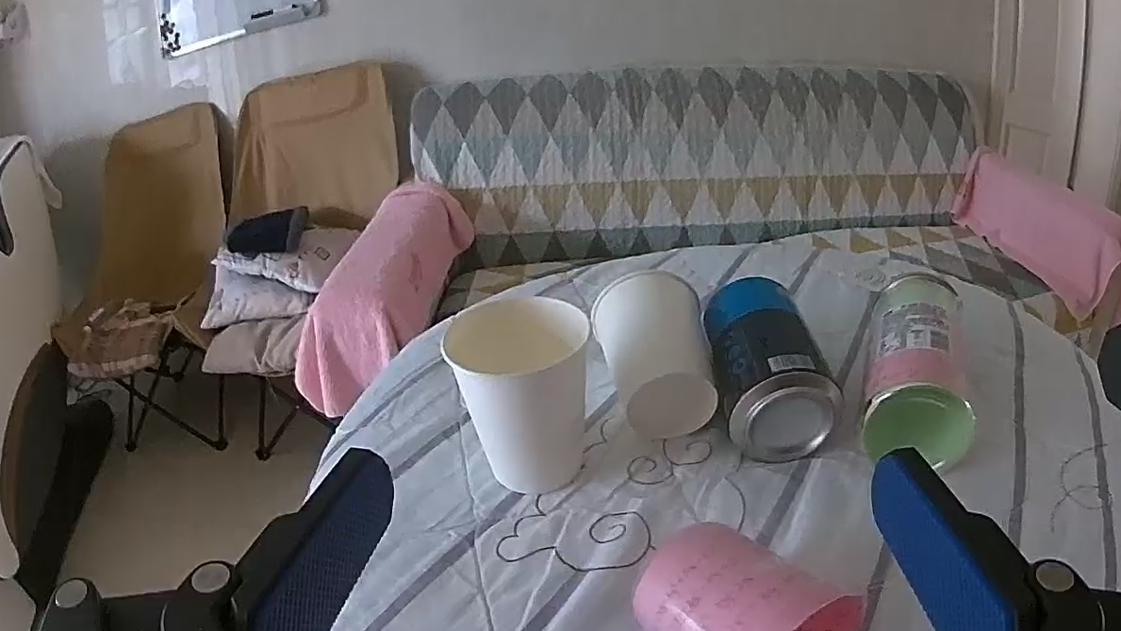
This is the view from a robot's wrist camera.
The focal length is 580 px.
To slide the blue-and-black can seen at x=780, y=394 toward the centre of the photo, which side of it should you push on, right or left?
right
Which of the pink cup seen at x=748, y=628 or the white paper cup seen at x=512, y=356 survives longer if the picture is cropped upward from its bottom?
the white paper cup
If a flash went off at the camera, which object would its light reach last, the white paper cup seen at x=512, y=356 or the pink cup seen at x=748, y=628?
the white paper cup
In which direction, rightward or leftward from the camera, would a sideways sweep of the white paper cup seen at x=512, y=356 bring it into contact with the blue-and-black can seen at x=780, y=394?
rightward
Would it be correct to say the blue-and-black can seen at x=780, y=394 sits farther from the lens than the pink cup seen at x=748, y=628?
yes
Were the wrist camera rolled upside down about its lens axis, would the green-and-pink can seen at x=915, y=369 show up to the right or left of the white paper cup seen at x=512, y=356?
left
